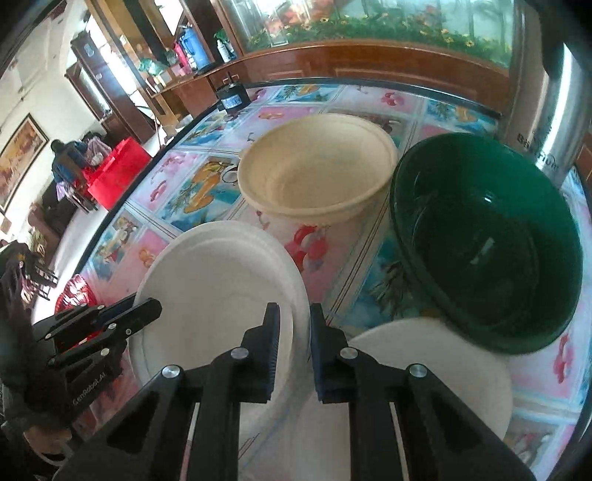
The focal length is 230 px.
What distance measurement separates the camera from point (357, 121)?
19.6 cm

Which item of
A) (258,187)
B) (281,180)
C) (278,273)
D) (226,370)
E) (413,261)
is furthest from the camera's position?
(281,180)

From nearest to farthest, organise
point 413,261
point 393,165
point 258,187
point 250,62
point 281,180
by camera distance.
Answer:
point 413,261 → point 393,165 → point 258,187 → point 281,180 → point 250,62

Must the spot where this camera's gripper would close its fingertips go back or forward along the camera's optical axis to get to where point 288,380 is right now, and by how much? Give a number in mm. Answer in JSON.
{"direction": "back", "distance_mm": 31}

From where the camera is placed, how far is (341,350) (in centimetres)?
7.8

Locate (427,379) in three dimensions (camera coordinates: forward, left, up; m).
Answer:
(0.058, -0.045, -0.044)

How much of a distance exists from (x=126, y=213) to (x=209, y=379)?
0.408 meters

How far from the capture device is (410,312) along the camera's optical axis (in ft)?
0.481

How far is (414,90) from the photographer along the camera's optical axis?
0.925 feet

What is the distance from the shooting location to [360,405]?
5.2 cm

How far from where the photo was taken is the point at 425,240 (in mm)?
166

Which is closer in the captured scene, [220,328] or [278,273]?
[278,273]

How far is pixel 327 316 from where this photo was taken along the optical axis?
0.535ft

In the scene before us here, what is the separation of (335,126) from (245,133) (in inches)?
7.18

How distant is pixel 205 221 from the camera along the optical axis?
0.819 ft

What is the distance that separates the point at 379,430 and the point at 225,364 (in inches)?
2.13

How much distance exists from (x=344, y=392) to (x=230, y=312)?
118 mm

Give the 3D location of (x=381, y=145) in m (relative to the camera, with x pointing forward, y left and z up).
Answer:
(0.172, -0.076, 0.091)

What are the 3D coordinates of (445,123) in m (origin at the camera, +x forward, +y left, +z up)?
(0.231, -0.215, 0.180)

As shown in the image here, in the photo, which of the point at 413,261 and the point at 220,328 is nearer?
the point at 413,261

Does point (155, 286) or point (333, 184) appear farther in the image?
point (333, 184)

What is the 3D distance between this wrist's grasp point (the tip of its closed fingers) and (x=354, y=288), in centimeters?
6.0

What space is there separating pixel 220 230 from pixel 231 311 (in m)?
0.061

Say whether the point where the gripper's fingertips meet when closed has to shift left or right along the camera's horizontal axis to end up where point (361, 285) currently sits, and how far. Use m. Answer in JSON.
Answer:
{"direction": "right", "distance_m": 0.050}

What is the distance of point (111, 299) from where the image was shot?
24.1 centimetres

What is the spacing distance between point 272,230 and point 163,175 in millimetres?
280

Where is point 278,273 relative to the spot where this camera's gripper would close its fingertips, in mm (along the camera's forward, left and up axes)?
(3, 10, 23)
